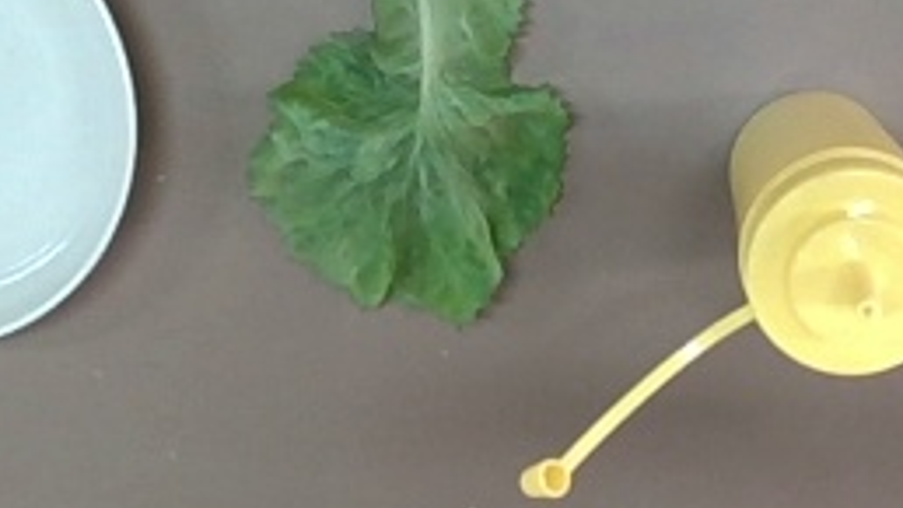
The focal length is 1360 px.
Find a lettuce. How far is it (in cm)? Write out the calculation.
Location: (418, 138)
Opposite edges: (322, 43), (563, 193)
Size in the image = sqrt((563 - 322)**2 + (193 - 43)**2) = 284 px
Real size ~ 11.1 cm
Depth = focal length * real size / size in the image = 1360 * 11.1 / 284 = 53.2 cm
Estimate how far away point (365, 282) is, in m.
0.546
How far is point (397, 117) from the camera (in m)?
0.524
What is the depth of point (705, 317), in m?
0.559
